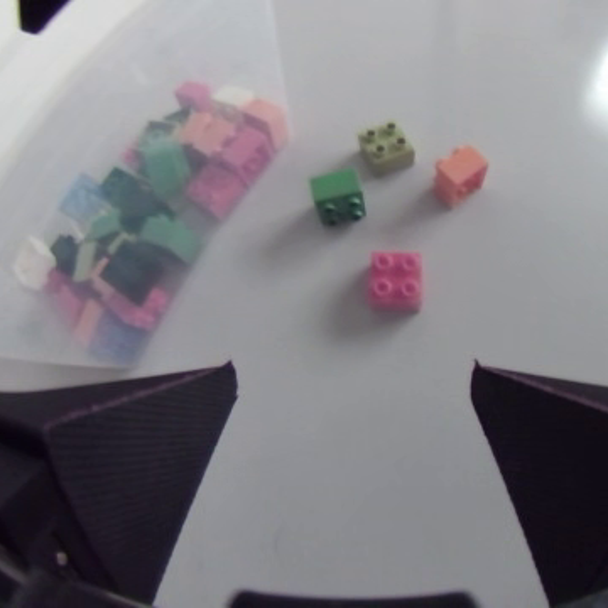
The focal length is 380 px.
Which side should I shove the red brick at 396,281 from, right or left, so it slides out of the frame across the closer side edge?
left
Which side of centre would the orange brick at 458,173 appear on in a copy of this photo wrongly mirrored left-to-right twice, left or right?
right
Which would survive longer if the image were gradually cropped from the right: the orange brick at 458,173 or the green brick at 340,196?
the green brick
